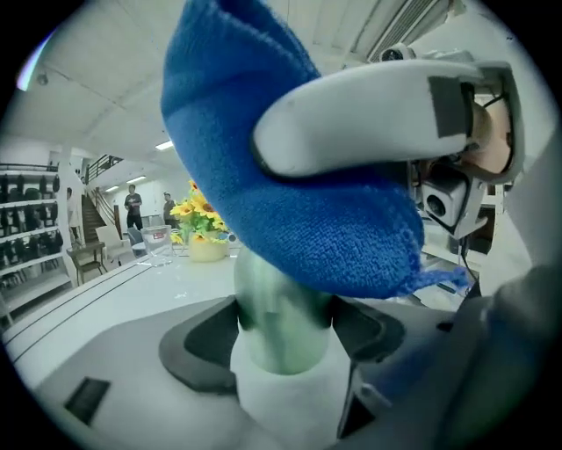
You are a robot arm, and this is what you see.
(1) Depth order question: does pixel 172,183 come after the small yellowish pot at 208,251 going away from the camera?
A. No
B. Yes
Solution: B
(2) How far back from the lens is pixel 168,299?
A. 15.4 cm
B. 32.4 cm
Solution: A
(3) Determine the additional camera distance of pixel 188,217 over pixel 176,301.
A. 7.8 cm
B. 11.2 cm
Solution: B
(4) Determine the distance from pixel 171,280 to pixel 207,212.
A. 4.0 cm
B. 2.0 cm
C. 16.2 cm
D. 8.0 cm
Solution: C
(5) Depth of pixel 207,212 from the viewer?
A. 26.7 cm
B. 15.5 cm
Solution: A
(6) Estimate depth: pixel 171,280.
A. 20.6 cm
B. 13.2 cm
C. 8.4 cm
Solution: A
